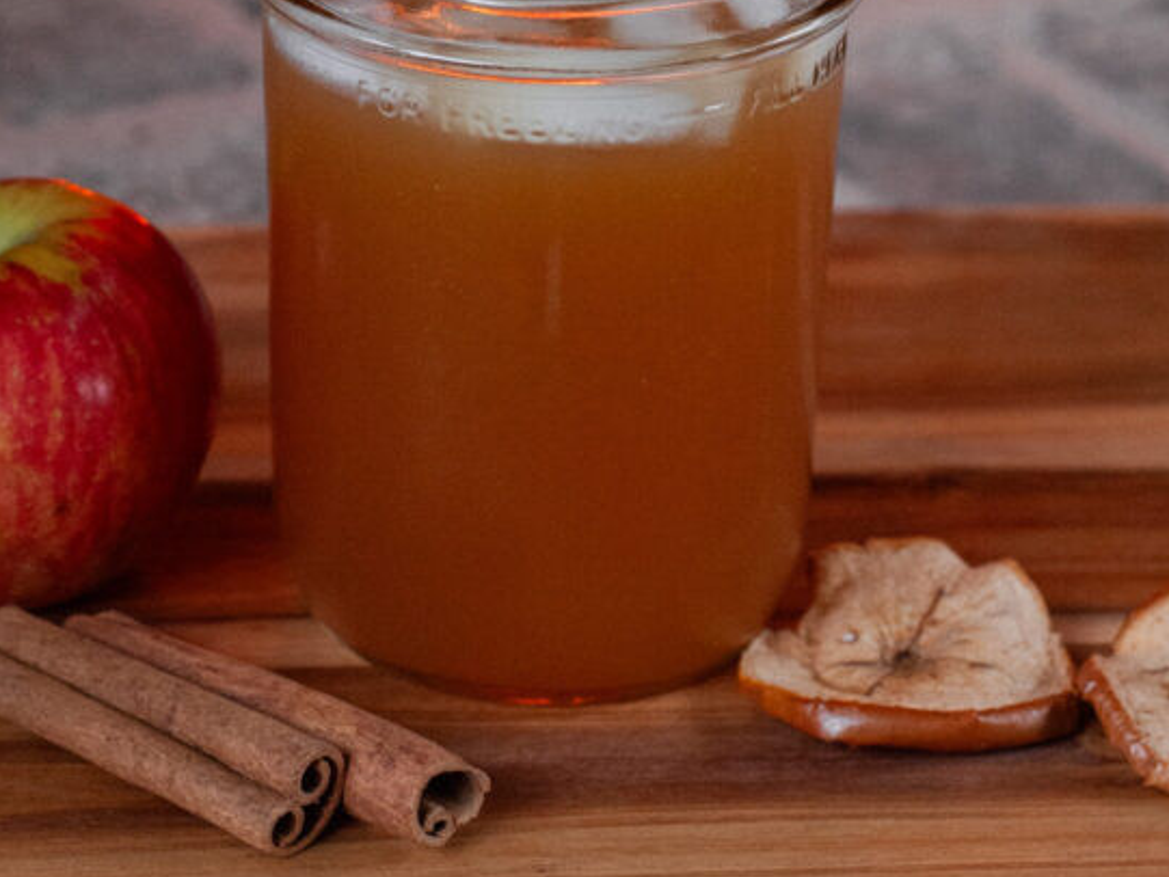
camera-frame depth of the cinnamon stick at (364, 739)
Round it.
About 21 inches
